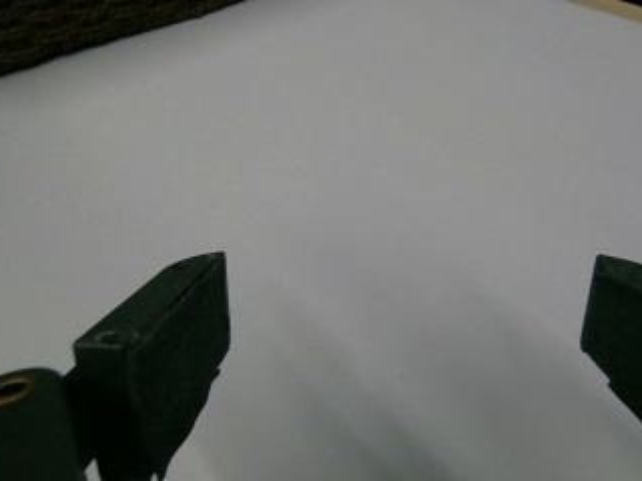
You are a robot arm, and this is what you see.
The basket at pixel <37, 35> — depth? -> Around 12.4 in
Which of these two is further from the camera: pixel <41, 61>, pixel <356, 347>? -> Pixel <41, 61>
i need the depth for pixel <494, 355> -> Around 6.3 in
